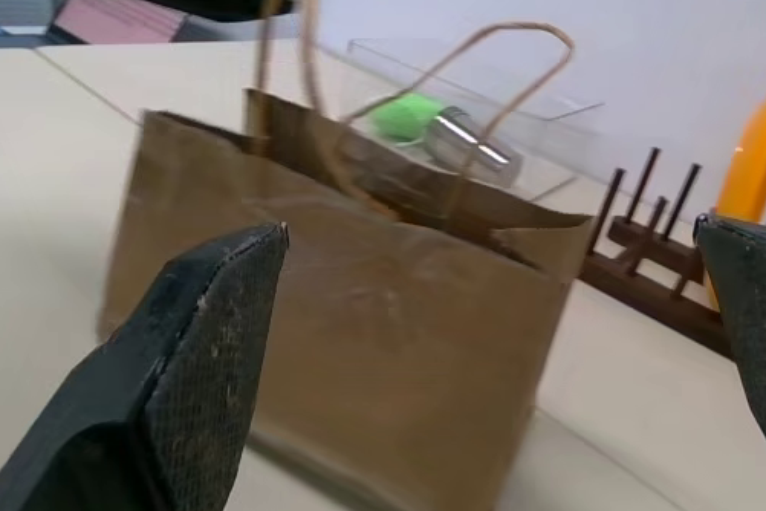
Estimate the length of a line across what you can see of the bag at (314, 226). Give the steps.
Real span ≈ 18.5 cm
Opposite edges: (151, 113), (537, 381)
Span in the image = √((537 - 151)² + (381 - 113)²) = 470 px
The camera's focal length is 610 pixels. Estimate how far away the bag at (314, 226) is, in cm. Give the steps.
Distance = focal length × real span / span in the image = 610 × 18.5 / 470 = 24.0 cm
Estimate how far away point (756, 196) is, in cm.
40.1
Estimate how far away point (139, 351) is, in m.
0.06
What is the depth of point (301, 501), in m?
0.25
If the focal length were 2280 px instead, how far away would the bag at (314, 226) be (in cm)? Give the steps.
Distance = focal length × real span / span in the image = 2280 × 18.5 / 470 = 89.7 cm
